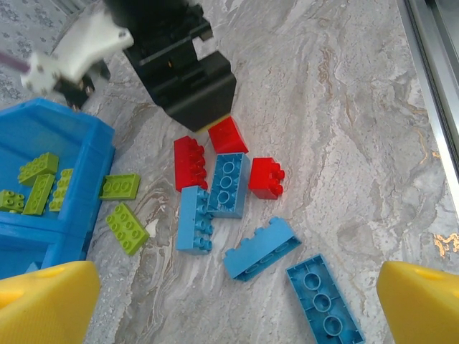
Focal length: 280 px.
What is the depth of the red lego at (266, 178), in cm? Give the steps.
Actual span ≈ 3.9 cm
Opposite edges: (266, 158), (266, 198)
Span in the image = 198 - 158 = 40 px
Distance from the camera = focal length × actual span / span in the image = 280 × 3.9 / 40 = 27.3 cm
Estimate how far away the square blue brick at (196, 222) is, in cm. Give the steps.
Actual span ≈ 6.4 cm
Opposite edges: (193, 253), (200, 188)
Span in the image = √((200 - 193)² + (253 - 188)²) = 65 px
Distance from the camera = focal length × actual span / span in the image = 280 × 6.4 / 65 = 27.6 cm
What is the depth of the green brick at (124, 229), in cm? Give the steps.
Actual span ≈ 3.2 cm
Opposite edges: (116, 237), (137, 220)
Span in the image = √((137 - 116)² + (237 - 220)²) = 27 px
Distance from the camera = focal length × actual span / span in the image = 280 × 3.2 / 27 = 33.2 cm
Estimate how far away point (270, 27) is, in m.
0.382
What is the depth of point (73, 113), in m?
0.353
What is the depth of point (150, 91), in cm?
19.7
